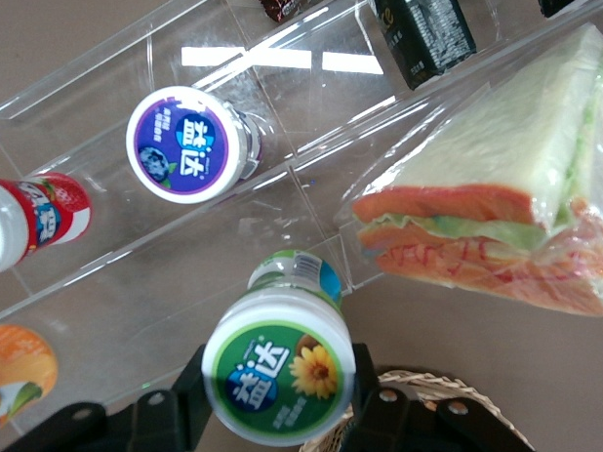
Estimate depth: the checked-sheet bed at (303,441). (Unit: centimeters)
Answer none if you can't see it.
none
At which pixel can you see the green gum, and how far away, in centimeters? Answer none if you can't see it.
(277,370), 12.8 centimetres
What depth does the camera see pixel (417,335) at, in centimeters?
36.3 centimetres from the camera.
